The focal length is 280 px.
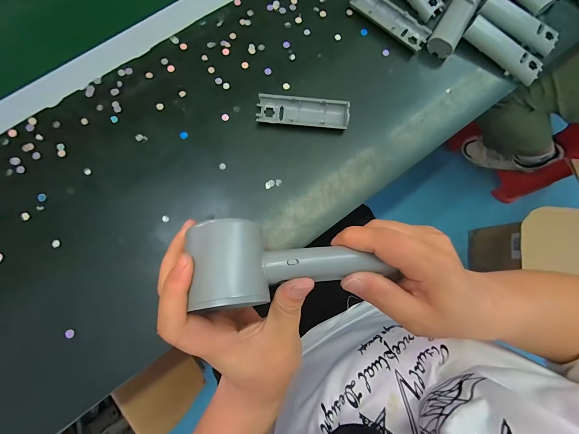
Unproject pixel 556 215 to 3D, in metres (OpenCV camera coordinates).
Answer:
(0.624, -0.004, 0.648)

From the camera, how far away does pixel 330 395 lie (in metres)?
0.299

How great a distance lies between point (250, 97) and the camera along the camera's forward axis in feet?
1.077

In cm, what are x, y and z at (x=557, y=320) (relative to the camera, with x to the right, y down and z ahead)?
(25.0, 9.7, 25.9)

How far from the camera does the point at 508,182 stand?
41.65 inches

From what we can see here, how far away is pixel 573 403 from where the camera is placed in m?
0.218

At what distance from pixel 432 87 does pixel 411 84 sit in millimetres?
27

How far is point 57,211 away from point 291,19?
1.165 feet

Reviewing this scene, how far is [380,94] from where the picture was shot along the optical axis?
34.8cm

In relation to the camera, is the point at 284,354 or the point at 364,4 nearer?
the point at 284,354

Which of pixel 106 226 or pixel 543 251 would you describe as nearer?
pixel 106 226

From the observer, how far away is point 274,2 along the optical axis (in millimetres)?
353

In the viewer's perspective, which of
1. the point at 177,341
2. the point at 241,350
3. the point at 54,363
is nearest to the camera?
the point at 177,341

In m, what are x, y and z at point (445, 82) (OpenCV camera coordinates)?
(0.198, -0.171, 0.352)

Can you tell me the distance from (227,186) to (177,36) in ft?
0.658

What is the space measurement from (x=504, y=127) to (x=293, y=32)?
706 millimetres

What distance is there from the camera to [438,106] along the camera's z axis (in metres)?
0.341

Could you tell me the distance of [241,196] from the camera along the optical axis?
310mm

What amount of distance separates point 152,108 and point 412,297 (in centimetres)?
33.1

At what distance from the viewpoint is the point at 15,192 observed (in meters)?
0.297

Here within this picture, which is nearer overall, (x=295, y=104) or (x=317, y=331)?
(x=295, y=104)

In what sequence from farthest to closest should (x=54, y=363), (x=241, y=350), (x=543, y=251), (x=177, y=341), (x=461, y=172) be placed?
(x=461, y=172)
(x=543, y=251)
(x=54, y=363)
(x=241, y=350)
(x=177, y=341)

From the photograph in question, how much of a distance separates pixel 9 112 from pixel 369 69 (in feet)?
1.502
